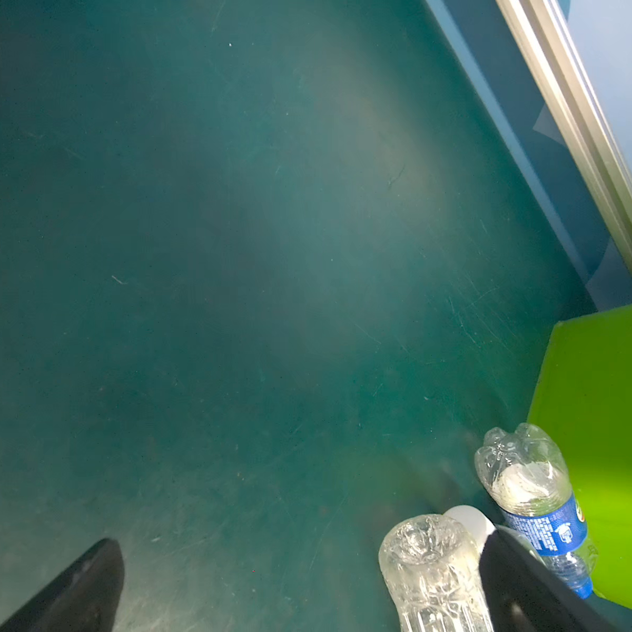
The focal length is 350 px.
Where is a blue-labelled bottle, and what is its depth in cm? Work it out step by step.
Location: (521, 464)
Edge pixels: (496, 427), (590, 577)
Size in the image = sqrt((590 - 496)**2 + (577 - 427)**2) = 177 px
Actual size ~ 13.8 cm
Distance from the camera = focal length * actual size / size in the image = 350 * 13.8 / 177 = 27.3 cm
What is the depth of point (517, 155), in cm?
41.8
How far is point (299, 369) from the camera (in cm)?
22.1
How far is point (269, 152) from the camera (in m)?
0.23
